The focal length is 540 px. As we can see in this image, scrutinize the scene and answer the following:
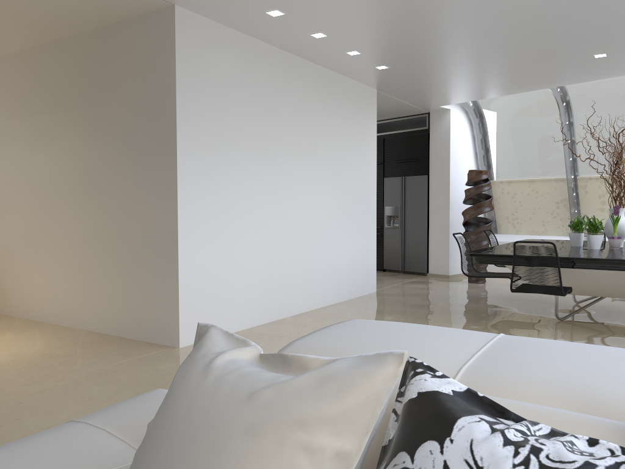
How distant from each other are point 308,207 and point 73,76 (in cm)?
280

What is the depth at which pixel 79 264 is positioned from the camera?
5.38m

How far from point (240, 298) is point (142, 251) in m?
1.05

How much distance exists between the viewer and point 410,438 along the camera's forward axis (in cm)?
78

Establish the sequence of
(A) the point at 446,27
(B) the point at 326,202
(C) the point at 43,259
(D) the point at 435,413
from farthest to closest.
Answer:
(B) the point at 326,202, (C) the point at 43,259, (A) the point at 446,27, (D) the point at 435,413

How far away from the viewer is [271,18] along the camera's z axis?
16.0 ft

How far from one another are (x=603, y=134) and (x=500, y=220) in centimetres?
235

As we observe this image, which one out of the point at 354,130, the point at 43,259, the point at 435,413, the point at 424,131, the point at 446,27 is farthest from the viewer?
the point at 424,131

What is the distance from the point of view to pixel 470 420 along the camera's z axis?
75 centimetres

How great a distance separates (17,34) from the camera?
5.28 m

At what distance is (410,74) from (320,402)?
6.62 metres

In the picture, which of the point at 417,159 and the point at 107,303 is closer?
the point at 107,303

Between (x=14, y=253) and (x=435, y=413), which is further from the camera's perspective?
(x=14, y=253)

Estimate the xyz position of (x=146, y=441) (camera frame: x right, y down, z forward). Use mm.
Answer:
(-290, 361, 946)

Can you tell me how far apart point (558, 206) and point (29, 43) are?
26.7 ft

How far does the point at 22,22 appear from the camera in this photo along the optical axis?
16.3 feet

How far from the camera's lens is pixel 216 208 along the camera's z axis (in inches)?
197

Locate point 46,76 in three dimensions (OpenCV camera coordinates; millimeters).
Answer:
(-2740, -1623, 5567)

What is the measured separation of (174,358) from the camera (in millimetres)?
4335

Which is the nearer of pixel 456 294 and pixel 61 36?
pixel 61 36

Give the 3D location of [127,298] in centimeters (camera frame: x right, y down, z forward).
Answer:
(-170, 59, 500)

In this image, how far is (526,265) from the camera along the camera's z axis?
16.6ft

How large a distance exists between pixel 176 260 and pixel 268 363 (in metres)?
3.76
